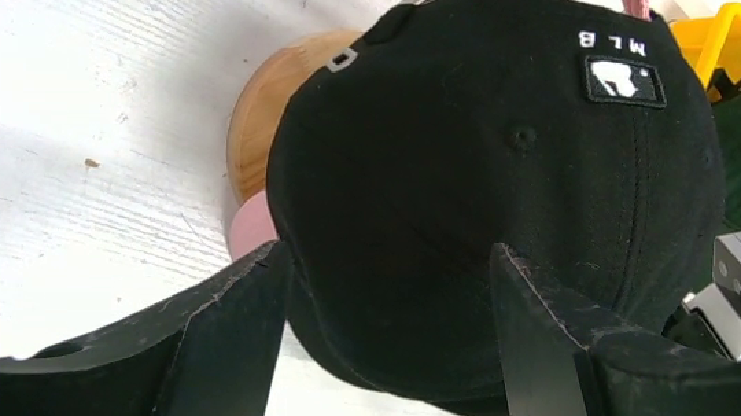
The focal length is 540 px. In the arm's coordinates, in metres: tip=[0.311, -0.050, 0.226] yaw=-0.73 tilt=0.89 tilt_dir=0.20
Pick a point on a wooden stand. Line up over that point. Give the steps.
Wooden stand: at (283, 73)
Going straight down, the gripper lands at: (332, 229)
Gap right in the image: about 0.050 m, ignoring height (the point only appears left of the landing spot because of the viewpoint)
Gap up in the image: about 0.052 m
Image right, in the arm's axes = (cos(yaw), sin(yaw)) = (cos(-0.73), sin(-0.73)) = (0.745, -0.667)
Image up, in the arm's axes = (-sin(yaw), cos(yaw)) = (0.667, 0.745)
Move = gap right * image right + gap up * image up = 0.050 * (0.745, -0.667) + 0.052 * (0.667, 0.745) = (0.072, 0.005) m
New position = tip + move = (0.311, -0.050) + (0.072, 0.005) = (0.383, -0.045) m
Length of the move = sqrt(0.072^2 + 0.005^2) = 0.072 m
Lined up to begin with (within 0.02 m)? 0.072 >= 0.02, so no
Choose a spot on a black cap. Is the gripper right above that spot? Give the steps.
Black cap: at (538, 124)
Going straight down, the gripper lands at: (332, 229)
Gap right in the image: about 0.042 m
Gap up in the image: about 0.035 m
Image right, in the arm's axes = (cos(yaw), sin(yaw)) = (cos(-0.73), sin(-0.73)) = (0.745, -0.667)
Image up, in the arm's axes = (-sin(yaw), cos(yaw)) = (0.667, 0.745)
Move = gap right * image right + gap up * image up = 0.042 * (0.745, -0.667) + 0.035 * (0.667, 0.745) = (0.055, -0.002) m
New position = tip + move = (0.311, -0.050) + (0.055, -0.002) = (0.366, -0.052) m
Length of the move = sqrt(0.055^2 + (-0.002)^2) = 0.055 m
Lined up (within 0.02 m)? 0.055 >= 0.02, so no
